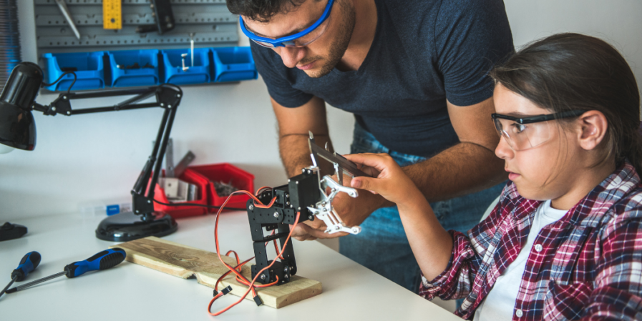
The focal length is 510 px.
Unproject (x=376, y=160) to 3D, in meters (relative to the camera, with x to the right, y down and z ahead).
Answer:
(0.13, 0.00, 1.19)

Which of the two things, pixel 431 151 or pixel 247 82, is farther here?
pixel 247 82

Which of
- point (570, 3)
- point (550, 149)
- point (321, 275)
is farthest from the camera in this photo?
point (570, 3)

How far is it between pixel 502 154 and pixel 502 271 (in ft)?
0.95

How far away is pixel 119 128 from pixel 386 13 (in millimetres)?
1162

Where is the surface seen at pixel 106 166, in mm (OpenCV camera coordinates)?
(-845, 25, 2016)

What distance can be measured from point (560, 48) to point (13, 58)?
66.7 inches

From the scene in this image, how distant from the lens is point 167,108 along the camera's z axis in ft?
5.67

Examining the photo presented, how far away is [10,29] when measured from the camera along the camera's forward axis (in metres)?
1.73

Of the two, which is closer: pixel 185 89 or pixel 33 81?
pixel 33 81

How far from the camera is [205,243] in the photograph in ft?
5.19

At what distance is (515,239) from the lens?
1.20m

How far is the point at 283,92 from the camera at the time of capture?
1.76 metres

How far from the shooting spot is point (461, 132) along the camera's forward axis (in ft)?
4.85

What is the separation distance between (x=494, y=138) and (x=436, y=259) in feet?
1.38

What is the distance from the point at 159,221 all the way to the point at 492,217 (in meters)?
1.05

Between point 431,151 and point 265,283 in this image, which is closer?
point 265,283

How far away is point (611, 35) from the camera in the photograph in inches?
112

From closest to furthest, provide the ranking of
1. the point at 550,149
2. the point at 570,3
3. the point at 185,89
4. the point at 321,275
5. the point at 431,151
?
the point at 550,149, the point at 321,275, the point at 431,151, the point at 185,89, the point at 570,3

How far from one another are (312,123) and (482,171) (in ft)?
2.09

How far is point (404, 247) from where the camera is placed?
1.83 metres

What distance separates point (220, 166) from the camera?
7.12ft

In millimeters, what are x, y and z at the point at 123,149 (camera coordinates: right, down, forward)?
(-784, -43, 2034)
